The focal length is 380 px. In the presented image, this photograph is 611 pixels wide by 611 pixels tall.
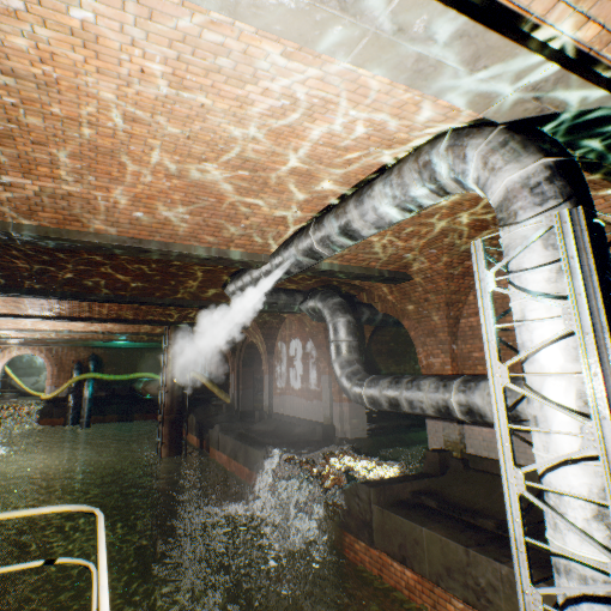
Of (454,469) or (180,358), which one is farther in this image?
(180,358)

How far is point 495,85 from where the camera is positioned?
2648 millimetres

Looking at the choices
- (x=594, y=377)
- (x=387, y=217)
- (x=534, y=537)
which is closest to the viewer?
(x=594, y=377)

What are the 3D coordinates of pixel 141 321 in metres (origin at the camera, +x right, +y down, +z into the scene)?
(-6.52, 0.59, 14.94)

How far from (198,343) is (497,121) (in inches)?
970

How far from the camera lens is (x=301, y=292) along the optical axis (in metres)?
10.9

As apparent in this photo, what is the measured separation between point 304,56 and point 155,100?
4.92 ft

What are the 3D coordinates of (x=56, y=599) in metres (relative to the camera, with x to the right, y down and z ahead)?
(-8.84, 10.33, 13.93)

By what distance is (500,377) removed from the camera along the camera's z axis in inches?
110

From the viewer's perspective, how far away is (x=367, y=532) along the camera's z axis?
7.52 meters

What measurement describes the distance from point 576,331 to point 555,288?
13.9 inches

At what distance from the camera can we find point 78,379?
91.1 ft

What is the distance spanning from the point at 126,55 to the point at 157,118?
88 centimetres

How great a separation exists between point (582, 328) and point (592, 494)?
95 cm

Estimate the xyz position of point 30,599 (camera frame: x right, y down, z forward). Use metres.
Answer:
(-9.76, 10.32, 13.86)

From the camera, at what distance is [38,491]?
2504cm

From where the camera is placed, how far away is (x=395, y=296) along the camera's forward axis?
30.5 feet

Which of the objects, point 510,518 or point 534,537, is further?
point 534,537

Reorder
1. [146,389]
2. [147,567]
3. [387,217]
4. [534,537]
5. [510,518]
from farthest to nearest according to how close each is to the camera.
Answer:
[146,389], [147,567], [534,537], [387,217], [510,518]

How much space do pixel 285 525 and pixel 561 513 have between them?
9.44 m

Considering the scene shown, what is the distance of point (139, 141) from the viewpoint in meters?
3.87

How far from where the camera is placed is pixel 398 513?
6985 mm

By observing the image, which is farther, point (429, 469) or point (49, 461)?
point (49, 461)
